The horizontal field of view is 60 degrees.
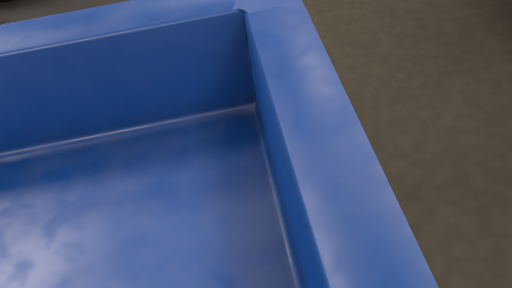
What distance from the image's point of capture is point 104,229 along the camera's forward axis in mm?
286

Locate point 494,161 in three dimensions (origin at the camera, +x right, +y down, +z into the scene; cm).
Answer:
(71.2, 5.2, 133.6)

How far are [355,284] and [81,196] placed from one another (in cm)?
21.5

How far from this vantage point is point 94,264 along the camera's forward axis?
270 mm

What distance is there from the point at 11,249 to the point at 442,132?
1378 millimetres

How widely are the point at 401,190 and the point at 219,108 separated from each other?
1.070 metres

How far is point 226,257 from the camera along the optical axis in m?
0.264

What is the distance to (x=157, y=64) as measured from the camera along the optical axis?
0.308 meters

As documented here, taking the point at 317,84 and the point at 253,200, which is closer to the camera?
the point at 317,84

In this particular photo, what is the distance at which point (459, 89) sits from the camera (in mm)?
1556

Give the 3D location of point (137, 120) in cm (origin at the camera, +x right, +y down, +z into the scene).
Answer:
(-9.0, -1.8, 34.1)

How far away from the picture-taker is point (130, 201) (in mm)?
299

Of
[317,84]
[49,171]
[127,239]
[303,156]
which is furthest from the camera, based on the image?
[49,171]

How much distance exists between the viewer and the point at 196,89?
329 millimetres

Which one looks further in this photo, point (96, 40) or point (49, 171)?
point (49, 171)

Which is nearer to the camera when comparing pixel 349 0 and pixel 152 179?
pixel 152 179

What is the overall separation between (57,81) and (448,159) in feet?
4.200

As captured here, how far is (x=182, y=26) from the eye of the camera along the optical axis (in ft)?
0.951

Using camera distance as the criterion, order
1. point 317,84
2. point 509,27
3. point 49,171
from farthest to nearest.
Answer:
point 509,27 > point 49,171 > point 317,84

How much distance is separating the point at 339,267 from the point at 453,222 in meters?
1.179

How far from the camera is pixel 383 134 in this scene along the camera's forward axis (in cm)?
145.4

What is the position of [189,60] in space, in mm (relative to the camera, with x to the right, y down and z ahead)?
(-46, -58, 310)
